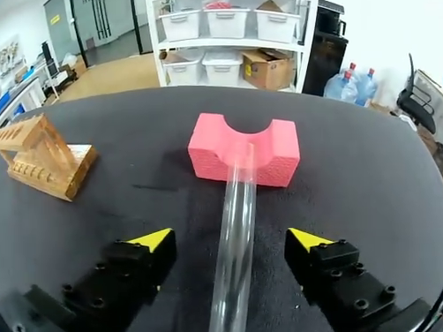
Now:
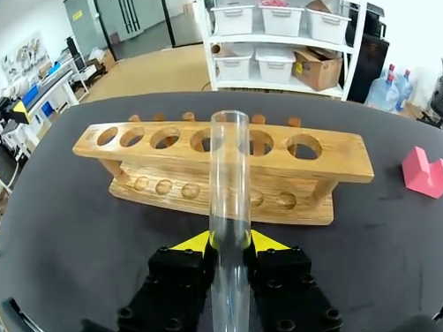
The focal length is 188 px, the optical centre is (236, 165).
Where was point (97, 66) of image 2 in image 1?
[68, 72]
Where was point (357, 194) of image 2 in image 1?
[110, 178]
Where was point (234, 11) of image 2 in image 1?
[179, 16]
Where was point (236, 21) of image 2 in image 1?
[182, 27]
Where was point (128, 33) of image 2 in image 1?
[99, 39]
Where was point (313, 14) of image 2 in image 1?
[259, 14]
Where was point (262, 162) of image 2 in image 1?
[6, 143]
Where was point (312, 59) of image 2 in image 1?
[258, 60]
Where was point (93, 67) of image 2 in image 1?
[64, 73]
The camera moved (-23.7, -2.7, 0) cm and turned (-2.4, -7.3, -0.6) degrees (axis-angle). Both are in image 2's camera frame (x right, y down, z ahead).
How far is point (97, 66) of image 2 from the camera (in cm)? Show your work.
In image 1: (68, 72)
Lens distortion: too large to triangulate
Depth by eye ≈ 236.3 cm
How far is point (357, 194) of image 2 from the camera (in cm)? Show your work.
In image 1: (110, 178)
Lens distortion: too large to triangulate
Depth by eye ≈ 17.1 cm
